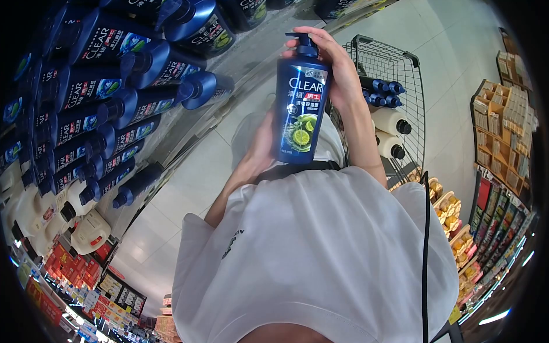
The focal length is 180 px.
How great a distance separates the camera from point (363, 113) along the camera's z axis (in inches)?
10.06

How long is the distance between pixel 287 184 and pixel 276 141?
0.263 feet

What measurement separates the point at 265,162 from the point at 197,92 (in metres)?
0.192

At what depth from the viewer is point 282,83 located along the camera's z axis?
0.836ft

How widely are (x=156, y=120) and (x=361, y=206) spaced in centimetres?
50.0

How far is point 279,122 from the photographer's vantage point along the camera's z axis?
295 mm

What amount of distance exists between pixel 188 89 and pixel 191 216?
0.284 m

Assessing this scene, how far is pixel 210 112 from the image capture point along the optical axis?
0.496 meters

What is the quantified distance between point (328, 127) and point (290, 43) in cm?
29.9

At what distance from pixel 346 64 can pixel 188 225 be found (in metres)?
0.432

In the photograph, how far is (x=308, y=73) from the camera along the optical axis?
0.755 feet

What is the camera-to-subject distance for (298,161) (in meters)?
0.343

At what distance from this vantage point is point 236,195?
33.7cm

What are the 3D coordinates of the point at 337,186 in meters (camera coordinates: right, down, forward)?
(0.107, 0.025, 0.289)

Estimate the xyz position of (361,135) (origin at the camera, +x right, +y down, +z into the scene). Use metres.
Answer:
(0.152, -0.063, 0.282)

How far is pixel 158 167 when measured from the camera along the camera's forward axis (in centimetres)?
55.9

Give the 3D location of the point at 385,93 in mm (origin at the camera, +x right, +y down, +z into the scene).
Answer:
(530, -372, 672)

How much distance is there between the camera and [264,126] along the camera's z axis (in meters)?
0.311
